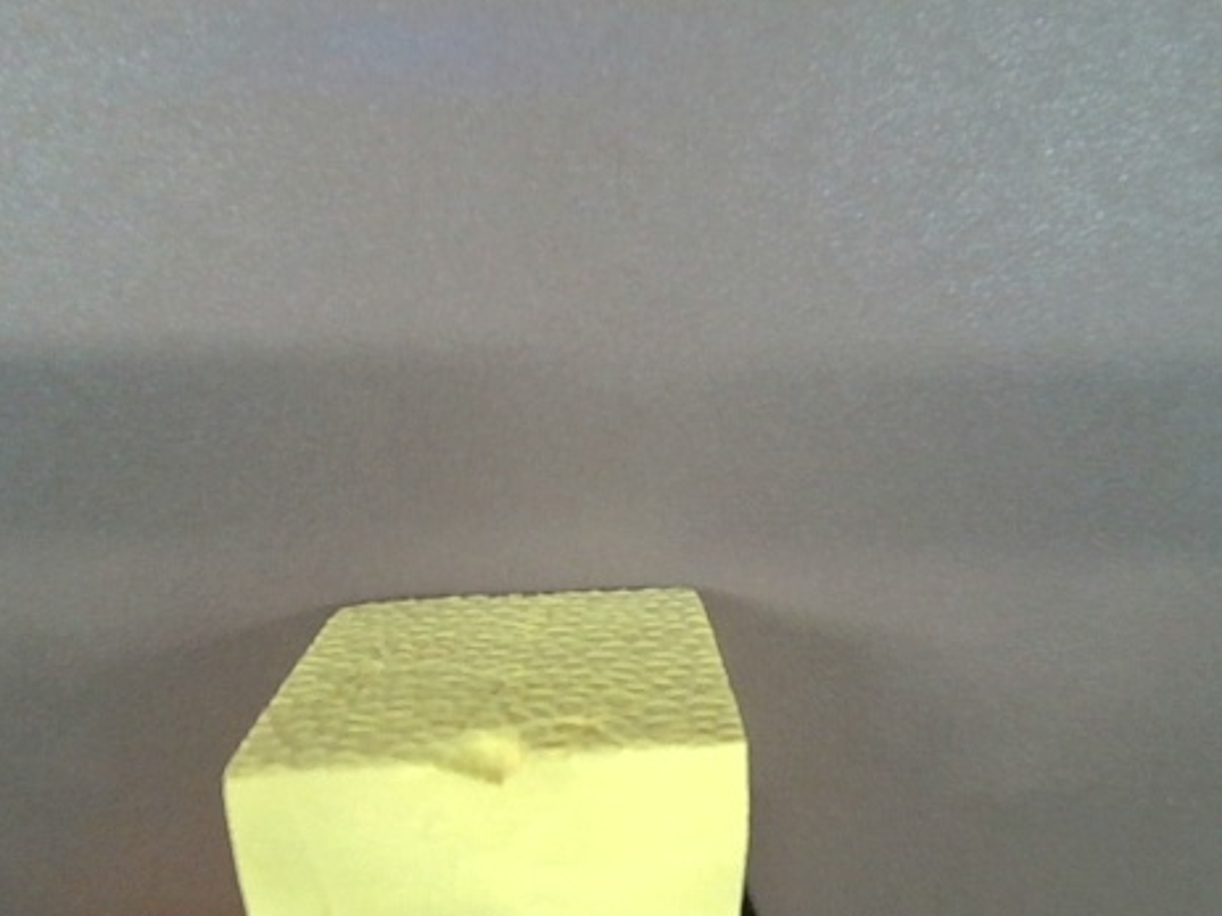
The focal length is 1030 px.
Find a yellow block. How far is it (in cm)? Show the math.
Position in the image: (489, 801)
Edges: (238, 865), (742, 865)
Size in pixels = 742 − 238 = 504 px
Real size ≈ 5.5 cm
Distance from the camera = focal length × real size / size in pixels = 1030 × 5.5 / 504 = 11.2 cm
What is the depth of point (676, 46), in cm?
15.0
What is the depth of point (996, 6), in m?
0.149
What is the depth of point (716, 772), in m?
0.109
